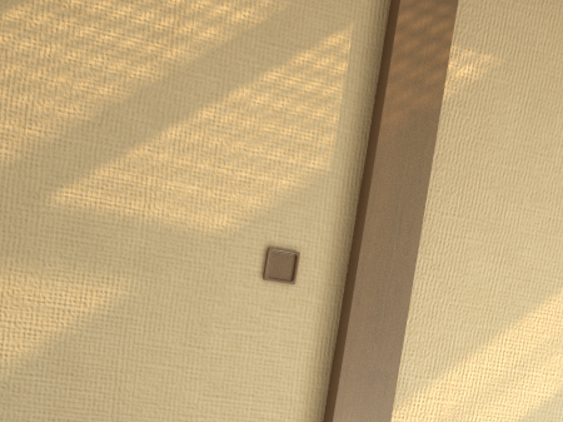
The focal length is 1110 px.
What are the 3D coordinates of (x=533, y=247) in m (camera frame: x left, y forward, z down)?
(-0.83, 3.59, 0.12)

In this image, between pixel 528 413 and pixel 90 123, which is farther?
pixel 528 413

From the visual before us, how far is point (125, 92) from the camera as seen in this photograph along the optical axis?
3.23 meters

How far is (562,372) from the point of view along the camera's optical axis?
3617 millimetres

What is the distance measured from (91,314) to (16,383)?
0.27 m

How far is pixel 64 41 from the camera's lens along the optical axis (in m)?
3.18

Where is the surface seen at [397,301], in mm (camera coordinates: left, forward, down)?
(-352, 3367, 274)

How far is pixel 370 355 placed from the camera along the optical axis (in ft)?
11.0

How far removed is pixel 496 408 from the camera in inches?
139

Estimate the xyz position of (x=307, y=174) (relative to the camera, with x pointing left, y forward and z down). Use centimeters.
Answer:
(-8, 338, -11)

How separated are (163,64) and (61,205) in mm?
491

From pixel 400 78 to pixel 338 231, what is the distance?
0.50 meters

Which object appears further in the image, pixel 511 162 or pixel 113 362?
pixel 511 162

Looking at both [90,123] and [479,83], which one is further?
[479,83]

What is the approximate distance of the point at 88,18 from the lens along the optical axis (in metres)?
3.20

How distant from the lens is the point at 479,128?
354 centimetres

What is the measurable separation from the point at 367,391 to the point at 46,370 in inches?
36.5

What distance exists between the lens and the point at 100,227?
3199 mm

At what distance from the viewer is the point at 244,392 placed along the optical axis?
10.9 feet

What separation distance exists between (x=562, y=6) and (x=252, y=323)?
1.46 meters

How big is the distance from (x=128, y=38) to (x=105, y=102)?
19 cm
